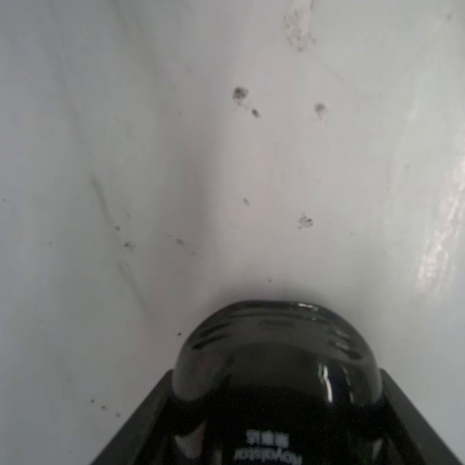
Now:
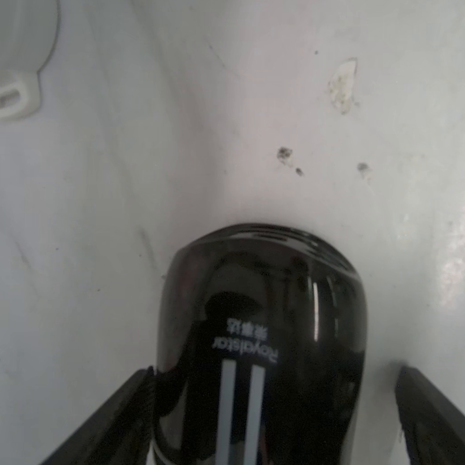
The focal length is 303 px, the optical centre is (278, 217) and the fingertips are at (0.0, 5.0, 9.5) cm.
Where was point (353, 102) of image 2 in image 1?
[309, 38]
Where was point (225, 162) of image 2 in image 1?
[179, 102]
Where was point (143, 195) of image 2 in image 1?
[94, 140]
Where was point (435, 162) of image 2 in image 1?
[393, 103]
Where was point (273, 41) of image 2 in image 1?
out of view
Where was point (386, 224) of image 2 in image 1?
[343, 168]
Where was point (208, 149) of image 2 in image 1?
[161, 88]
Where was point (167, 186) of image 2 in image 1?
[120, 130]
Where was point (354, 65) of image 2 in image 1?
out of view
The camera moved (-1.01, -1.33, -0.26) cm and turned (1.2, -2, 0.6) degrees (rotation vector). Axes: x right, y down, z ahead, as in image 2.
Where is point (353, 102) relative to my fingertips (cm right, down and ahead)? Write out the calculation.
Same point in image 1: (309, 38)
Lens distortion: small
Corrected for the turn = (309, 38) rotated by (-1.2, 2, -0.6) degrees = (317, 45)
Disparity in y = 45 - 102 = -57 px
Pixels from centre = 45 - 217 = -172 px
Depth = (focal length × move down - pixels from centre × move ahead) / disparity = (303 × (-1.33) - (-172) × (-0.26)) / (-57) = (-402.99 - 44.72) / (-57) = -447.71 / (-57) = 7.9 cm
Right of the camera ≈ 1.9 cm
Down from the camera ≈ -2.8 cm
Offset = (right, down, depth) - fingertips = (1.9, -2.8, 7.9) - (0.0, 5.0, 9.5) = (1.9, -7.8, -1.6) cm
Between the fingers? no
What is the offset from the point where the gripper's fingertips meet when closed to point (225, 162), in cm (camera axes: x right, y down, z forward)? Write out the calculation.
Same point in image 1: (179, 102)
Lens distortion: small
Corrected for the turn = (179, 102) rotated by (-1.2, 2, -0.6) degrees = (190, 111)
Disparity in y = 111 - 162 = -51 px
Pixels from centre = 111 - 217 = -106 px
Depth = (focal length × move down - pixels from centre × move ahead) / disparity = (303 × (-1.33) - (-106) × (-0.26)) / (-51) = (-402.99 - 27.56) / (-51) = -430.55 / (-51) = 8.4 cm
Right of the camera = (x - centre x) × depth / focal length = (225 - 278) × 8.4 / 303 = -1.5 cm
Down from the camera = (y - centre y) × depth / focal length = (162 - 217) × 8.4 / 303 = -1.5 cm
Offset = (right, down, depth) - fingertips = (-1.5, -1.5, 8.4) - (0.0, 5.0, 9.5) = (-1.5, -6.5, -1.1) cm
Between the fingers? no
